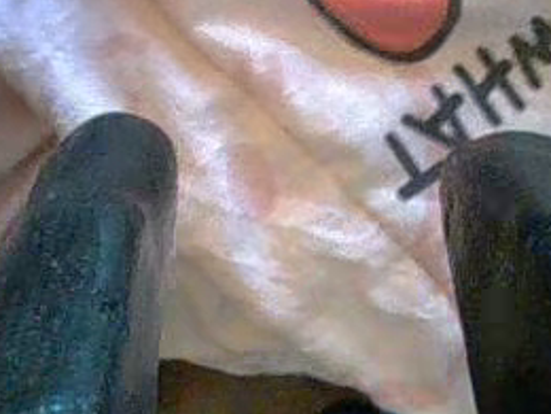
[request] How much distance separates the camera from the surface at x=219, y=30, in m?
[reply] 0.247m
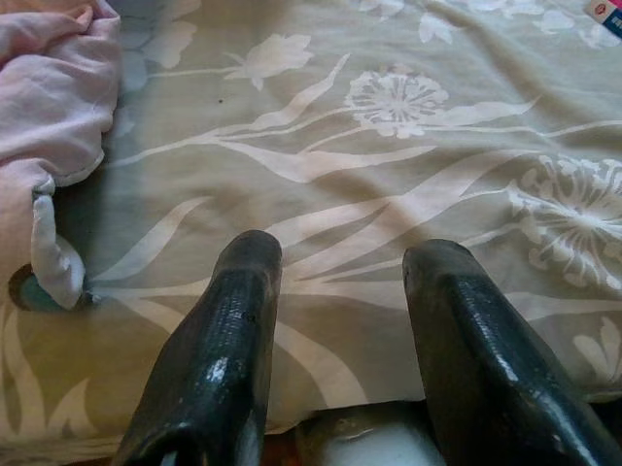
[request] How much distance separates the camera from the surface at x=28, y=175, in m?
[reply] 0.138m
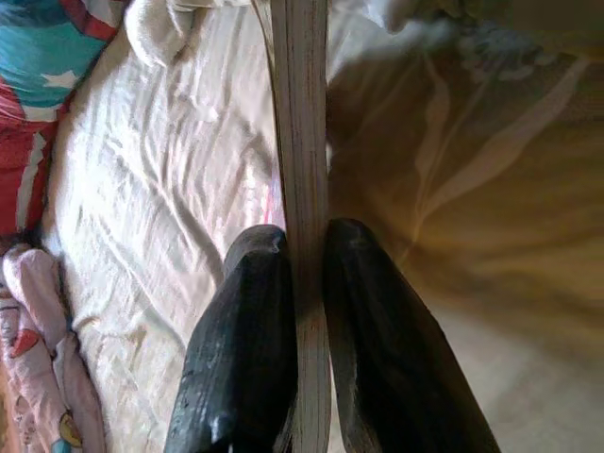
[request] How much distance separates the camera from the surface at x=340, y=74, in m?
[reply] 0.258m
